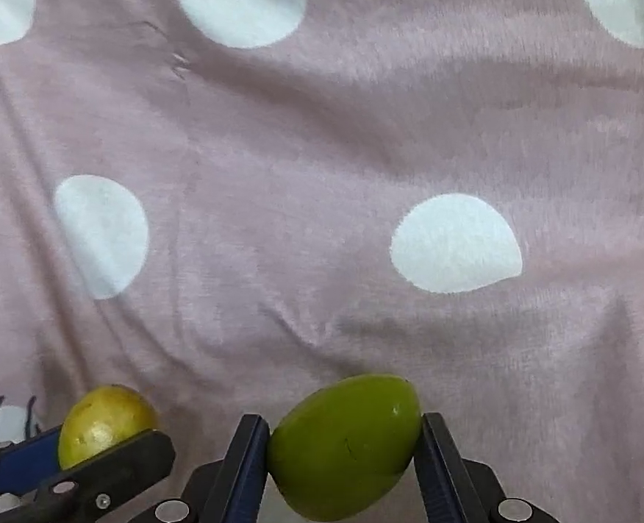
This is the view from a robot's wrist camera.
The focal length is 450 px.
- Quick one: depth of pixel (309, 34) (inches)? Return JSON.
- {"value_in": 8.0}
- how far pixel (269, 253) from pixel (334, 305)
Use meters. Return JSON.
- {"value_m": 0.043}
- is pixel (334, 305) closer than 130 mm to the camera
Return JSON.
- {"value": false}
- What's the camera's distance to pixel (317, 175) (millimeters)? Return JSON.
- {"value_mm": 242}
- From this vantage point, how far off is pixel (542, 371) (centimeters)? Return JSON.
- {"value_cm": 17.1}
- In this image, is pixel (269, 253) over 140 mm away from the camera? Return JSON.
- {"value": true}
